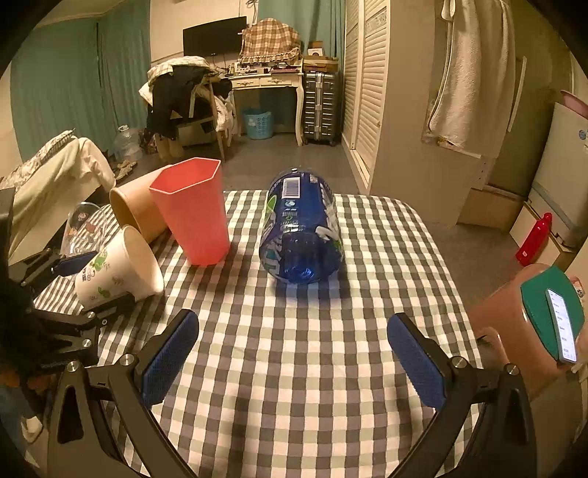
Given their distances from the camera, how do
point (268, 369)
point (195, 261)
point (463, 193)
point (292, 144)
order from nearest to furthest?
point (268, 369)
point (195, 261)
point (463, 193)
point (292, 144)

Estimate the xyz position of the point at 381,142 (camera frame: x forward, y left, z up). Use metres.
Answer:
(0.853, -0.375, 0.447)

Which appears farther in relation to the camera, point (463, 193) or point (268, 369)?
point (463, 193)

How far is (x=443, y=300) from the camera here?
7.00 inches

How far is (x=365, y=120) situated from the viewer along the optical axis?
1289 mm

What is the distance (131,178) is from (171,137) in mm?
669

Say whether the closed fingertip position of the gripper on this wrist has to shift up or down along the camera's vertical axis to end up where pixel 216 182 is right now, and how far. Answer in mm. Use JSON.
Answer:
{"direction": "up", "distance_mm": 88}

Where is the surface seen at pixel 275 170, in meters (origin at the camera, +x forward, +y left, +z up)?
(1.540, 0.136, 0.536)

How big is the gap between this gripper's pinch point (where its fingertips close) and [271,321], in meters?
0.054

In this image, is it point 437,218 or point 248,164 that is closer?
point 437,218

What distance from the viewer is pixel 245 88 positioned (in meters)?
1.595

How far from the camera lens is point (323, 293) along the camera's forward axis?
0.631 ft

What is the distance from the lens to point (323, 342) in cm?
15.9

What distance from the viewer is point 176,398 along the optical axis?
0.120 m

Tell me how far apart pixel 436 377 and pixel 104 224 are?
0.438m

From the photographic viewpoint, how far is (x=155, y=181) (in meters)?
0.167

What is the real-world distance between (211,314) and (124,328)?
0.093m

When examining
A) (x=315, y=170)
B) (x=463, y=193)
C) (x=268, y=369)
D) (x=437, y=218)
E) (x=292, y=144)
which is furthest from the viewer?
(x=292, y=144)

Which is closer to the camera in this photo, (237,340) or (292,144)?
(237,340)

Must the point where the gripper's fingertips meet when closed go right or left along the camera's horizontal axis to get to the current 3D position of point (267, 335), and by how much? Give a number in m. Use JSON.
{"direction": "left", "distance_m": 0.022}

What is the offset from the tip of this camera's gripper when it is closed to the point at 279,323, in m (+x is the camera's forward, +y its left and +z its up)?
(0.044, 0.013, -0.024)

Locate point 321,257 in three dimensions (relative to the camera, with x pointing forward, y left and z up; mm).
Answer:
(176, -21, -9)

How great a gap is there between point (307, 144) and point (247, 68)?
959mm

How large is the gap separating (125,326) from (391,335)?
217 millimetres

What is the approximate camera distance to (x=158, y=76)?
0.901 metres

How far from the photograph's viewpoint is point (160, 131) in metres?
1.191

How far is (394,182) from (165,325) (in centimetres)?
107.3
